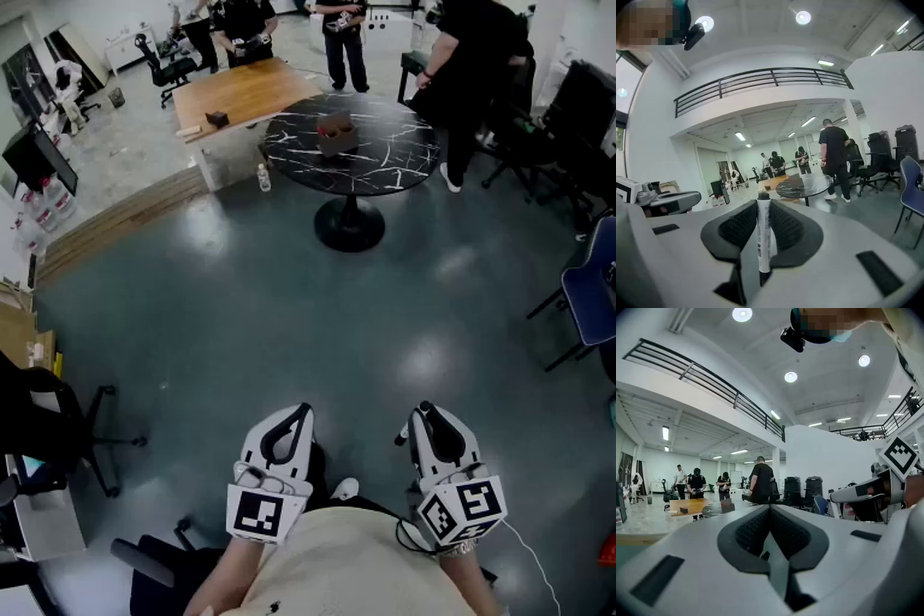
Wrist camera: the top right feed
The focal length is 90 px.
Depth to pixel 684,132, please. -> Approx. 1.91 m.
Need the camera-distance difference: pixel 821,108 minus pixel 752,74. -> Approx. 1.32 m.
More than 10 m between the camera and pixel 824,115? Yes or no? -> No.
